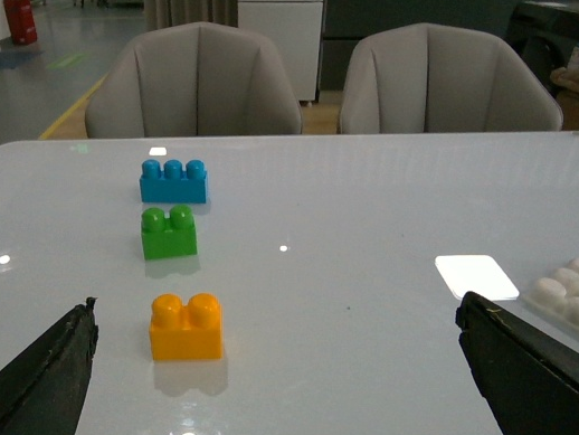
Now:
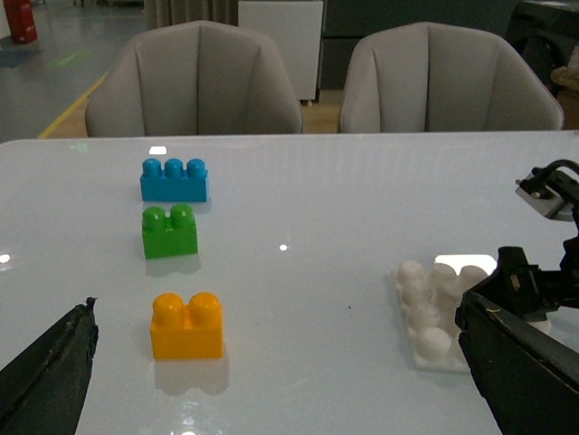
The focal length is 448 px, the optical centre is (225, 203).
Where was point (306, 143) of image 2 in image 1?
[306, 144]
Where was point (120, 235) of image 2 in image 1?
[119, 236]
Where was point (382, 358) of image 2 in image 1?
[381, 359]
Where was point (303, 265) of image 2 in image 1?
[302, 266]
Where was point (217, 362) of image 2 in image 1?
[216, 363]
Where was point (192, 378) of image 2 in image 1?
[191, 379]
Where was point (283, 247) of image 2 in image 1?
[283, 248]
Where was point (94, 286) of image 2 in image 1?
[94, 287]
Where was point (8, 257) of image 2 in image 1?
[8, 258]
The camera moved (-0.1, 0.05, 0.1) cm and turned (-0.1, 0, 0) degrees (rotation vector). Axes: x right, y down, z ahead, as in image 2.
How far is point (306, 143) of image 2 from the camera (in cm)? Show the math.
Match in image 1: (306, 144)
Lens distortion: small
With the camera's turn undone = (306, 144) rotated by (0.1, 0, 0) degrees = (306, 143)
Parallax in x = 306 - 306 = 0 px, too small to triangulate
Depth ~ 84.5 cm
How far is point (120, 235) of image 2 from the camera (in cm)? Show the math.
Match in image 1: (119, 236)
Lens distortion: small
With the camera's turn undone = (119, 236) rotated by (0.1, 0, 0) degrees = (119, 235)
Parallax in x = 119 - 120 = -1 px, too small to triangulate
Depth ~ 58.5 cm
